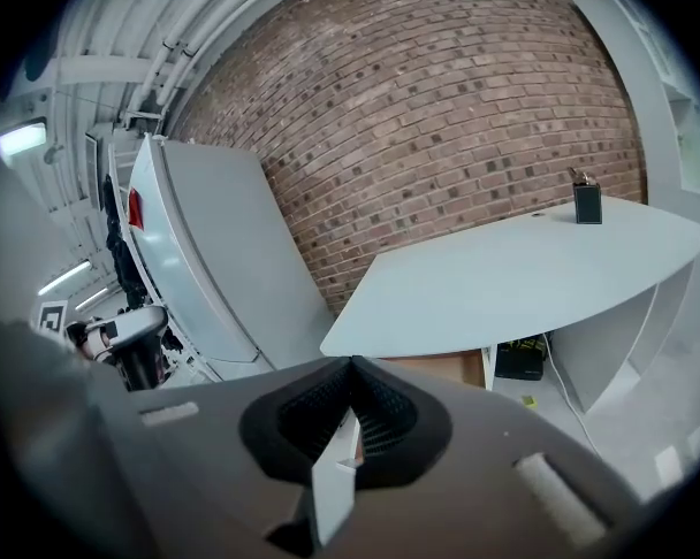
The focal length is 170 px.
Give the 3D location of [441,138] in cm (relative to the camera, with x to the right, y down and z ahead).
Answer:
(36.7, -56.7, 52.8)

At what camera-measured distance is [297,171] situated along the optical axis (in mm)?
784

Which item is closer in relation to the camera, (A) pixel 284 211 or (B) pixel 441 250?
(B) pixel 441 250

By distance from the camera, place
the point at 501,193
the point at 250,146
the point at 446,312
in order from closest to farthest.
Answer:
1. the point at 446,312
2. the point at 501,193
3. the point at 250,146

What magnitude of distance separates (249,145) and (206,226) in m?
0.69

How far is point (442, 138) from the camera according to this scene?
52.6cm

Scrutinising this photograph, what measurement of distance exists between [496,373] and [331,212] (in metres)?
1.21

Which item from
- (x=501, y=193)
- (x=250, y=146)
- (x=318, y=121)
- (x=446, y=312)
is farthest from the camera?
(x=250, y=146)

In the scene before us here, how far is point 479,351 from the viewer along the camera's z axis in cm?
38.6

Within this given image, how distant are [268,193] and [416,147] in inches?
28.42

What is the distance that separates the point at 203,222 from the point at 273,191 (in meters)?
0.53

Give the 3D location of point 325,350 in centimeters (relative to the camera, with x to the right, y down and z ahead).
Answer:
(-5.3, 15.2, 35.8)

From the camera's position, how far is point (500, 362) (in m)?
0.71

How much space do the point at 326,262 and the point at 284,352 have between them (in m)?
0.52

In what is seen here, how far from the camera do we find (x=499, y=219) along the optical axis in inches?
23.06

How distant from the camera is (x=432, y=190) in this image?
639 millimetres

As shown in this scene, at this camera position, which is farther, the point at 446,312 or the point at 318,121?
the point at 318,121

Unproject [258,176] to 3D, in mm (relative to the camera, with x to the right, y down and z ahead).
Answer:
(-460, -510, 734)

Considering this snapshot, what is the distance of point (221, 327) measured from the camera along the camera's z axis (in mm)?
472

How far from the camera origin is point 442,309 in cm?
32.3

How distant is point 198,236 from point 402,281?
648 millimetres

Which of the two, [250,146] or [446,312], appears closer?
[446,312]

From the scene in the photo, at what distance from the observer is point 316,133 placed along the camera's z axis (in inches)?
26.25
